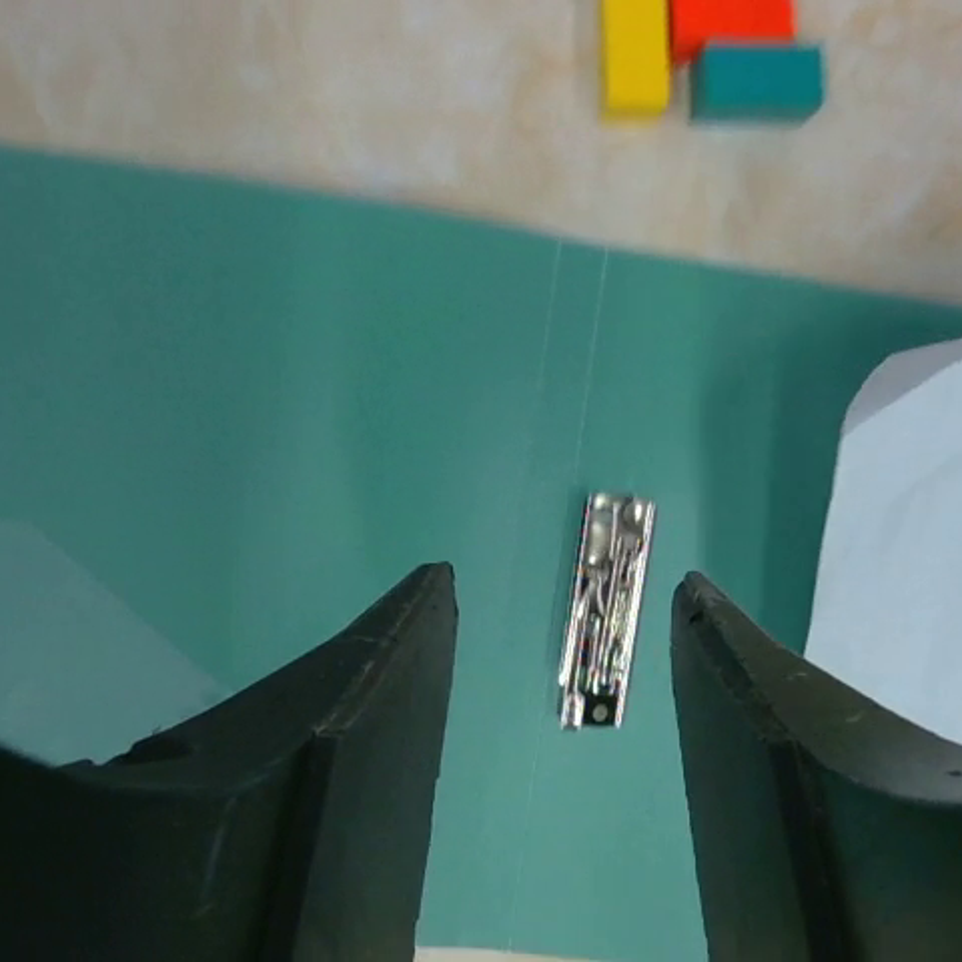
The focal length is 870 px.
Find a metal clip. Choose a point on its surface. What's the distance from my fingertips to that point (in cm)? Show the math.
Where the fingertips would meet: pixel (555, 593), depth ≈ 14.9 cm
Metal clip: pixel (608, 580), depth ≈ 37.3 cm
Ahead = object depth − fingertip depth = 37.3 − 14.9 = 22.4 cm
Right of the fingertips ≈ 2.3 cm
Down from the fingertips ≈ 2.3 cm
Straight-line distance = √(ahead² + right² + down²) = √(22.4² + 2.3² + 2.3²) = 22.6 cm
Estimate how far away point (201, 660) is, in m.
0.356
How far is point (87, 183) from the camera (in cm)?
34.3
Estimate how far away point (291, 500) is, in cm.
35.8
